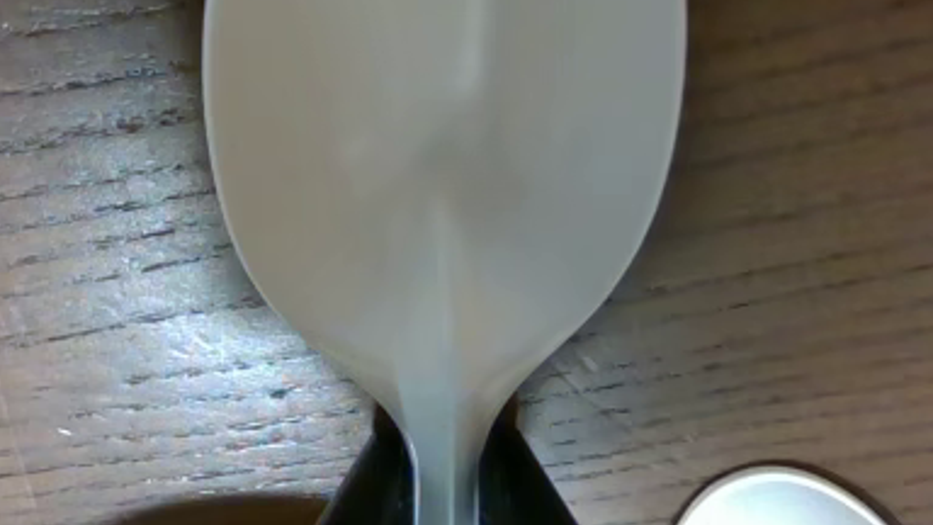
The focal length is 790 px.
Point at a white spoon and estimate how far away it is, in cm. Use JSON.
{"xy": [445, 1], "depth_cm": 6.7}
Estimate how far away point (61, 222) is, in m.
0.079
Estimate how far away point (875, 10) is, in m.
0.068
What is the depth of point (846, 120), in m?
0.073
